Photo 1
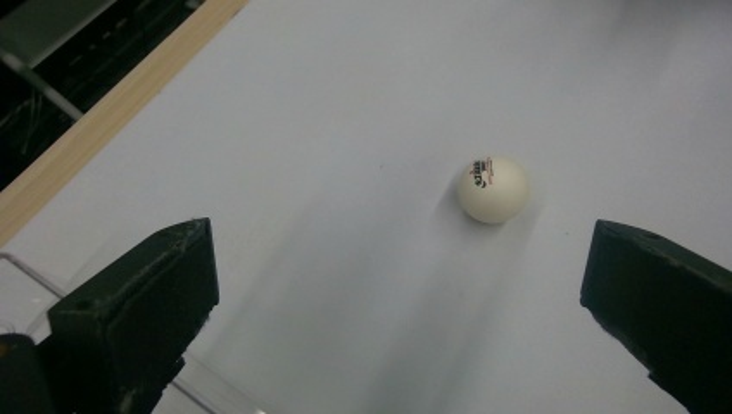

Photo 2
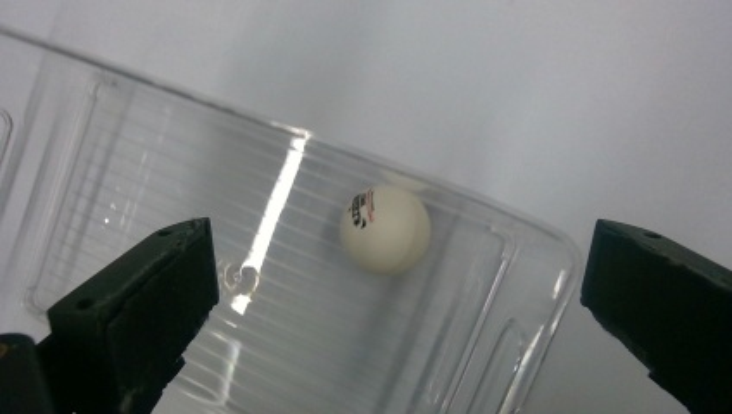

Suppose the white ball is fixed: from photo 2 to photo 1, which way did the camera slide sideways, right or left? Left
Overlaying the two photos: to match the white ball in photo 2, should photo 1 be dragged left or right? Left
